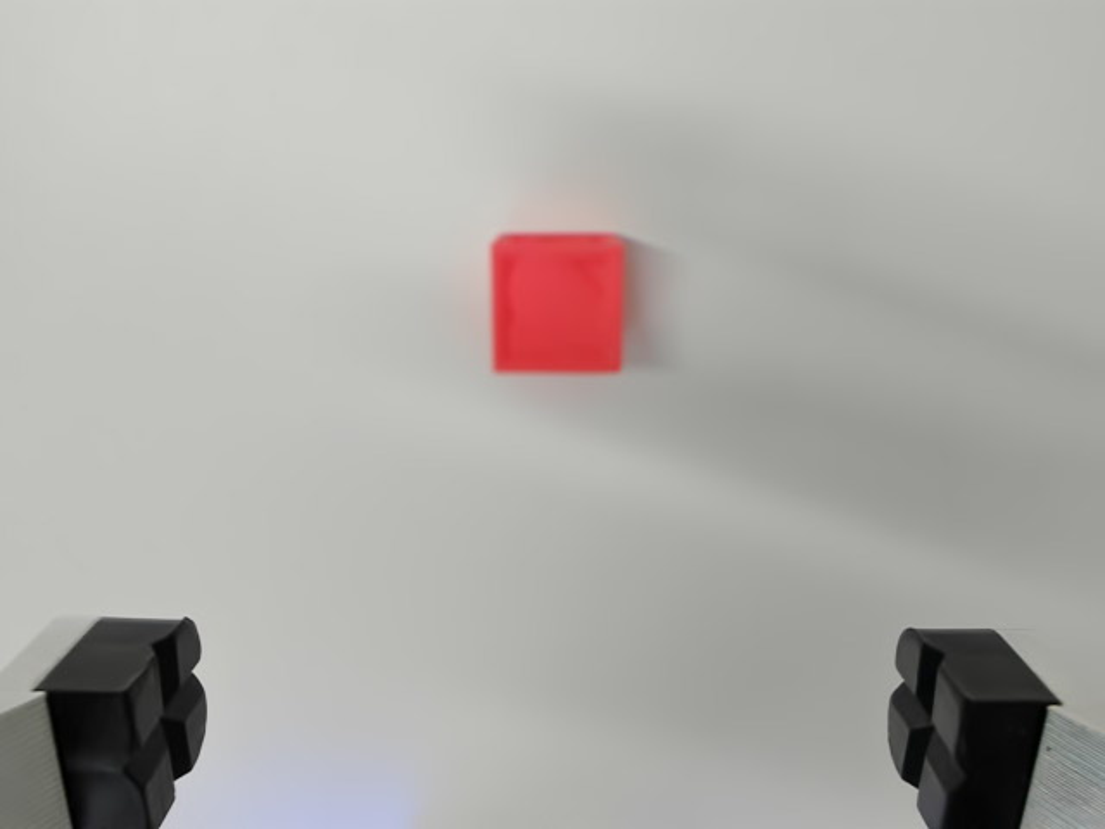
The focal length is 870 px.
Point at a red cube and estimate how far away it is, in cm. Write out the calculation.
Pixel: (558, 280)
Edge pixels: (494, 302), (622, 302)
Size in pixels = 622 − 494 = 128 px
True size ≈ 5.2 cm
Distance from the camera = focal length × true size ÷ size in pixels = 870 × 5.2 ÷ 128 = 35.3 cm
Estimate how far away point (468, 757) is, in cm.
48.4
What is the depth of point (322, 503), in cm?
44.1
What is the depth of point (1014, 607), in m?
0.457
